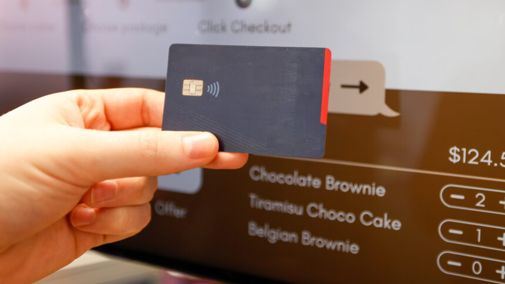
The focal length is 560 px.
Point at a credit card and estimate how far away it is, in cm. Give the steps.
Location: (250, 96)
Edge pixels: (166, 83), (327, 109)
Span in the image = √((327 - 166)² + (109 - 83)²) = 163 px
Physical span ≈ 8.4 cm
Distance from the camera = focal length · physical span / span in the image = 560 · 8.4 / 163 = 28.9 cm
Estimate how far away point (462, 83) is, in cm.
34.1
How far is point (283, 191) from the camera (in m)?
0.396
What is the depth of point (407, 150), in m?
0.359
